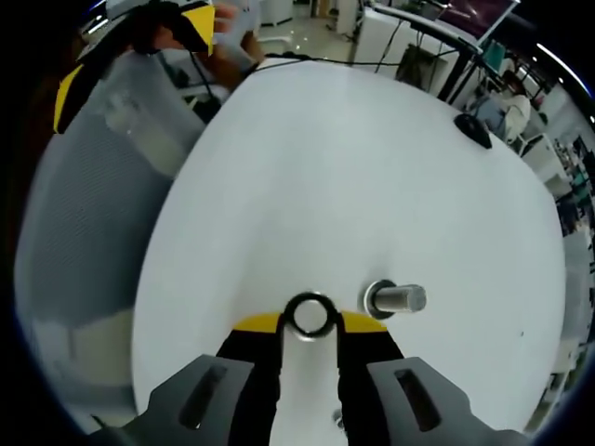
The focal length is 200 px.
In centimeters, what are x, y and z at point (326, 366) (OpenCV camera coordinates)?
(2.0, 12.4, 14.2)

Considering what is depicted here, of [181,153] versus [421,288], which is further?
[181,153]

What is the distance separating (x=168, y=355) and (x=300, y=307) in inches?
5.93

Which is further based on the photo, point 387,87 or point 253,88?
point 387,87

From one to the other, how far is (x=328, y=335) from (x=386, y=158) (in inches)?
8.10

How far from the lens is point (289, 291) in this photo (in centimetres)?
16.4

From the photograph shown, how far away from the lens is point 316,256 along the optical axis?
0.175m

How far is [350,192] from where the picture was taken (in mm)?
198

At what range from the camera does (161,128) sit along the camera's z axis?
18.2cm

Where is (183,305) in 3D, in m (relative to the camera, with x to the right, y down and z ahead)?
(-0.115, 0.075, 0.153)

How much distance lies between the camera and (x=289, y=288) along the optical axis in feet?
0.540

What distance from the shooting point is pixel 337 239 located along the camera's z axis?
18.1 centimetres

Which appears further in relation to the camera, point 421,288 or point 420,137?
point 420,137

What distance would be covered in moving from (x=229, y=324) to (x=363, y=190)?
18.7 cm

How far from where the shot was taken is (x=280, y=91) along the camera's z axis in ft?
0.841

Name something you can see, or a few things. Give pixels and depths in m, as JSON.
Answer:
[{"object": "washer", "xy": [289, 317], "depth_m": 0.115}, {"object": "upright bolt", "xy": [395, 299], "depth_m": 0.117}]

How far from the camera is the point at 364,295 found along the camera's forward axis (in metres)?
0.157
